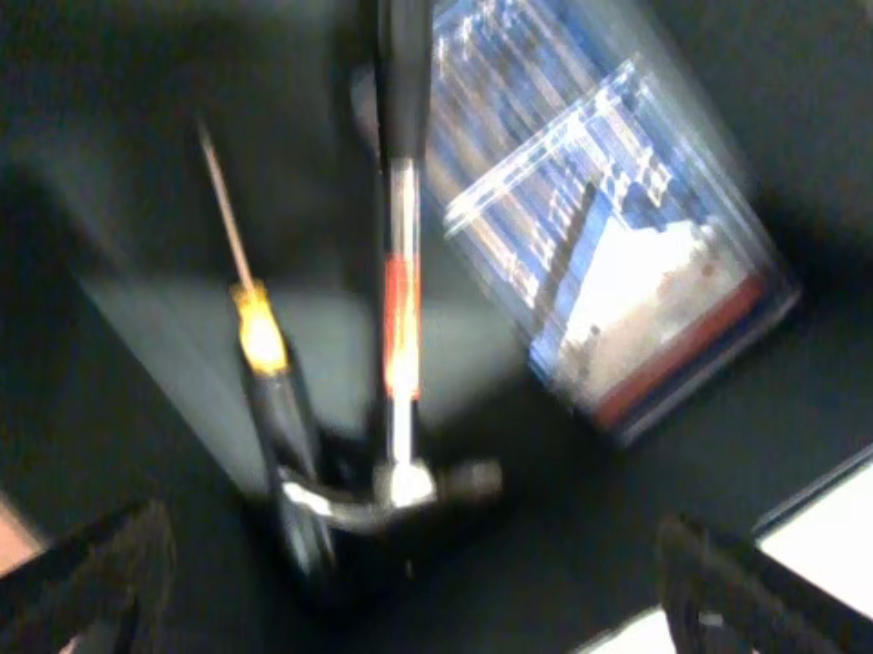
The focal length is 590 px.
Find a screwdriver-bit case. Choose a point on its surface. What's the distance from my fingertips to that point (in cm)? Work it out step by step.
Where the fingertips would meet: pixel (413, 537), depth ≈ 9.5 cm
Screwdriver-bit case: pixel (582, 184), depth ≈ 18.3 cm
Ahead = object depth - fingertip depth = 18.3 - 9.5 = 8.8 cm
Right of the fingertips ≈ 5.2 cm
Down from the fingertips ≈ -7.8 cm
Total distance = √(ahead² + right² + down²) = √(8.8² + 5.2² + (-7.8)²) = 12.9 cm
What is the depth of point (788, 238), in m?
0.181
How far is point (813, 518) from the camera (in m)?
0.202
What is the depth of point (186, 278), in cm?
18.3
